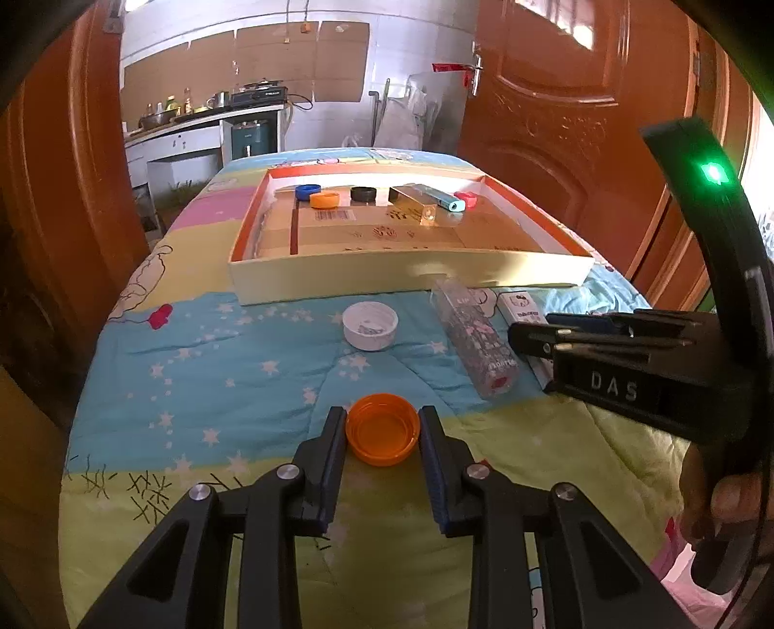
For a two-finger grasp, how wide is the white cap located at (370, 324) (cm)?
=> 3.0 centimetres
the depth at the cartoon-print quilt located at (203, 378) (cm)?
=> 13.7 centimetres
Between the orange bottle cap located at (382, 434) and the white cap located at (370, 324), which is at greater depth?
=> The white cap
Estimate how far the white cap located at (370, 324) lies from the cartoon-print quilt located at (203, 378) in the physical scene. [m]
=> 0.097 metres
